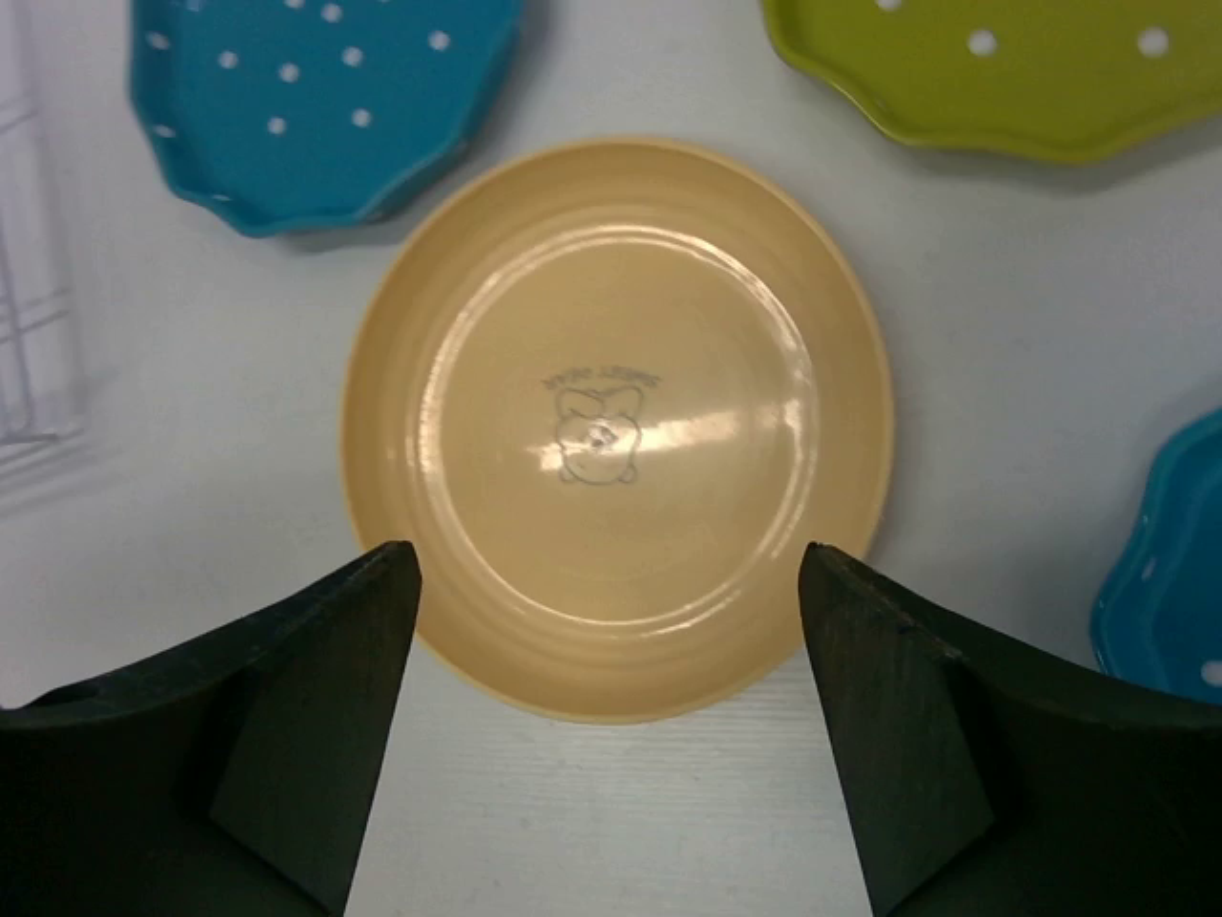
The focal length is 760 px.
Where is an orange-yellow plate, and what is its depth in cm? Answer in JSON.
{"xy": [617, 400], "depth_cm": 27.5}
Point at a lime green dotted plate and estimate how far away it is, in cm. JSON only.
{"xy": [1062, 81], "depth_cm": 22.7}
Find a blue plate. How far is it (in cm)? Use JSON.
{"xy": [291, 113], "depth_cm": 32.1}
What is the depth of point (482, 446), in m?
0.29
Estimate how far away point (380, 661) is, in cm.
12.5
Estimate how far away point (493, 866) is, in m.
0.29
